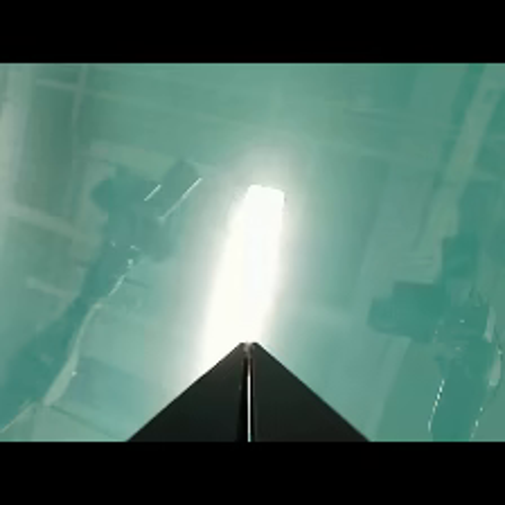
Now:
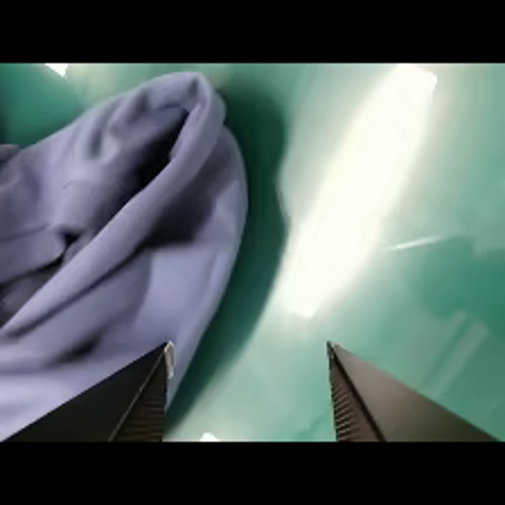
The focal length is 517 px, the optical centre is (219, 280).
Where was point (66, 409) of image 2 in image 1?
on the gripper
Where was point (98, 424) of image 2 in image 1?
on the gripper
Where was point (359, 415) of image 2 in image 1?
on the gripper
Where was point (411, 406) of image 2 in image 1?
on the gripper
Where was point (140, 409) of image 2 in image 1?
on the gripper
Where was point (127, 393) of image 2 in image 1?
on the gripper
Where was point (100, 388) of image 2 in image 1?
on the gripper
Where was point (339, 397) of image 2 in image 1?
on the gripper
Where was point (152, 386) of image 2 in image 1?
on the gripper
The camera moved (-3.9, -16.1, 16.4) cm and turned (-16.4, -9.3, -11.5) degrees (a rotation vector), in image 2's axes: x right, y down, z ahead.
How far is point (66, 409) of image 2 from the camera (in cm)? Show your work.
Match in image 1: it moves with the camera, so can't triangulate
Depth by eye ≈ 11.9 cm
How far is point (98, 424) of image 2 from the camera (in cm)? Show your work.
Match in image 1: it moves with the camera, so can't triangulate
Depth by eye ≈ 11.2 cm
